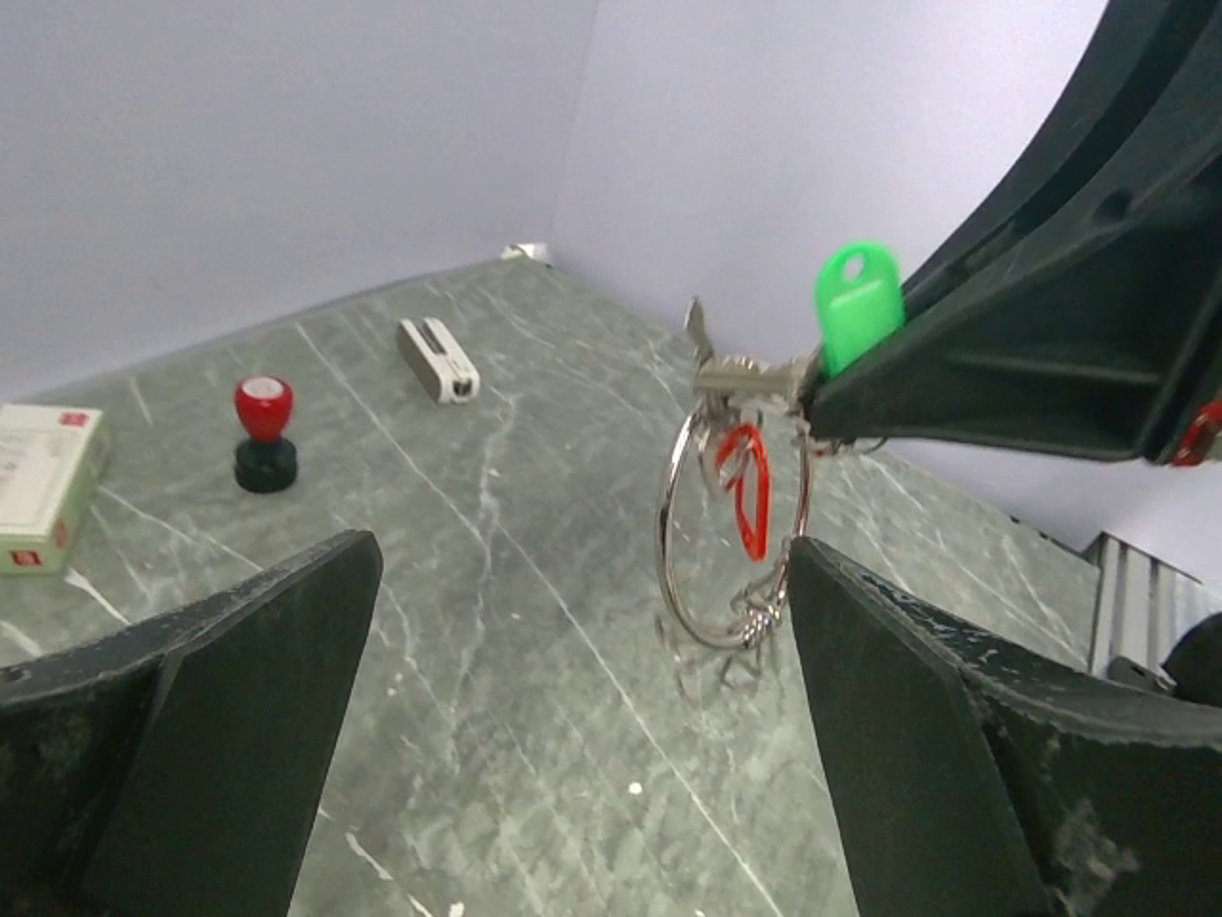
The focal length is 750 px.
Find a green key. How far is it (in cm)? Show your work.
Location: (860, 297)
Edge pixels: (850, 246), (866, 351)
Size in pixels = sqrt((866 - 850)^2 + (351 - 246)^2) = 106 px
Real size ≈ 2.6 cm
Depth = focal length * real size / size in pixels = 750 * 2.6 / 106 = 18.4 cm
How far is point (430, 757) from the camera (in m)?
0.392
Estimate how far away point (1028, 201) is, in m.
0.172
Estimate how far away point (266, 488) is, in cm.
50.4
